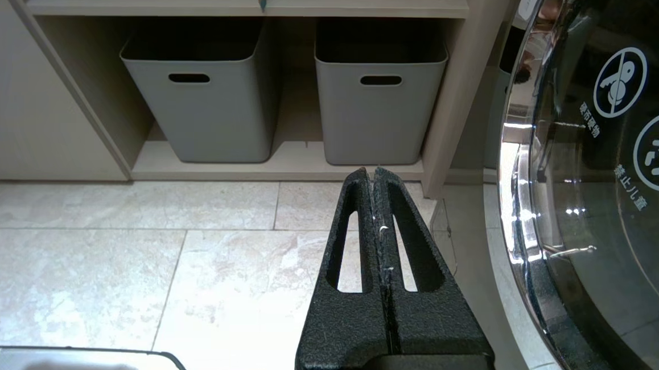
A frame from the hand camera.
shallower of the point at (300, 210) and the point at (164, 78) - the point at (164, 78)
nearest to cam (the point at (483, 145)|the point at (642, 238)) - the point at (642, 238)
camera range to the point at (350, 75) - 71.2 cm
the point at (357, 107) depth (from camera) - 77.6 cm
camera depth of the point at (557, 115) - 36.7 cm
